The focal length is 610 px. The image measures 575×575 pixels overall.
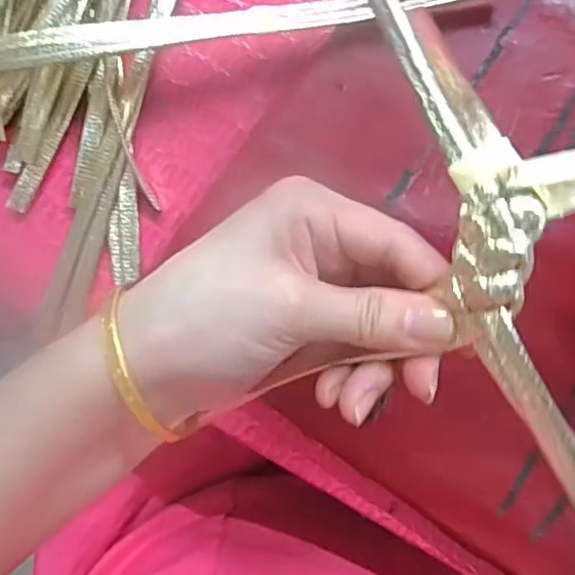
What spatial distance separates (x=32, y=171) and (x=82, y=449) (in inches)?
6.04

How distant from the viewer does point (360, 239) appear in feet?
0.61

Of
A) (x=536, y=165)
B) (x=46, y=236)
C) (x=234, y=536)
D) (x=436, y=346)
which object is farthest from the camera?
(x=234, y=536)

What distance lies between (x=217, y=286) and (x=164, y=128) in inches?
5.95

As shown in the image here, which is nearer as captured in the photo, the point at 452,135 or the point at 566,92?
the point at 452,135

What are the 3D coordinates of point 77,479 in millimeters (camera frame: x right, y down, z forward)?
(-68, 62, 214)

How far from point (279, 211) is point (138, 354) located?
0.06 meters

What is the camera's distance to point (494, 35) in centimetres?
27.2

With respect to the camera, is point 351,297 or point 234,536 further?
point 234,536

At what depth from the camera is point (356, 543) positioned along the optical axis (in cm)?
40.4

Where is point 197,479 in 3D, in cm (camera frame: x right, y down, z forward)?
(-5.8, 12.6, 42.8)

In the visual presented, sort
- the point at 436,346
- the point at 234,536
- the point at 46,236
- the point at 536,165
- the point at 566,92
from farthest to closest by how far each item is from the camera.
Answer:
the point at 234,536, the point at 46,236, the point at 566,92, the point at 436,346, the point at 536,165

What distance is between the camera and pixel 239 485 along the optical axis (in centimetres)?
42.5

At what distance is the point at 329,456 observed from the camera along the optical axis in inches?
12.32

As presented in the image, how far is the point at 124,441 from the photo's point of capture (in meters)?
0.21

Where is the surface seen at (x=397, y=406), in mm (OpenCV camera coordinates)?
(55, 57, 303)

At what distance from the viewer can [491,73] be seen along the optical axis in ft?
0.89

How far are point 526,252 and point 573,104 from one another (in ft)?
0.52

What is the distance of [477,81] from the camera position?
0.27 meters

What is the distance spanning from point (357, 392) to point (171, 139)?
0.17 m

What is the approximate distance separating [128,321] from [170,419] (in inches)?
1.69

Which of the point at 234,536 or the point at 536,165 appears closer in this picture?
the point at 536,165

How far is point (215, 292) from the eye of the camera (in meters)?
0.18
